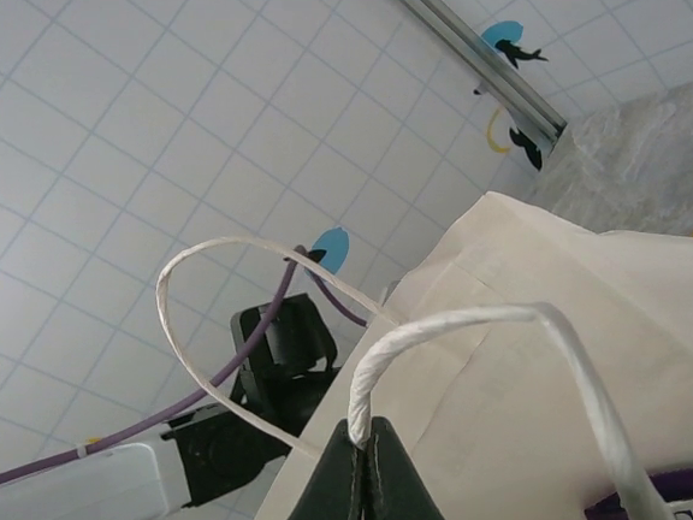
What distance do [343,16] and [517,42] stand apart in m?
0.248

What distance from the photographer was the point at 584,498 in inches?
10.20

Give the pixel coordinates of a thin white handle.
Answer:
(449, 318)

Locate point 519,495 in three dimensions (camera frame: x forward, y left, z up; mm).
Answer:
(253, -95, -130)

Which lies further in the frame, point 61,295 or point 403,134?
point 403,134

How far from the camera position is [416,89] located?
0.702m

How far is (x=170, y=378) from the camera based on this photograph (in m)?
0.610

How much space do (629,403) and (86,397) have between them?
588 mm

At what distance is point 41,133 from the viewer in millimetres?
553

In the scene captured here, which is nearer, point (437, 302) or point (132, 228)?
point (437, 302)

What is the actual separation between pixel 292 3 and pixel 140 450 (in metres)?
0.576

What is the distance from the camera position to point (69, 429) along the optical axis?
57.6 centimetres

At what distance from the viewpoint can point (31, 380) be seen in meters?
0.561

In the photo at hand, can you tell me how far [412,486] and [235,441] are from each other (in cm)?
30.1

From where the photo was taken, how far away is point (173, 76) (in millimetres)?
595

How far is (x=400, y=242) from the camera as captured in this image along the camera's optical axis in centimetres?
70.5

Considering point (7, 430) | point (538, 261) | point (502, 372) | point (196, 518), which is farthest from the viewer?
point (196, 518)

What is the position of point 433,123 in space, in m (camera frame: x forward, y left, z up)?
(0.714, -0.132, 0.206)
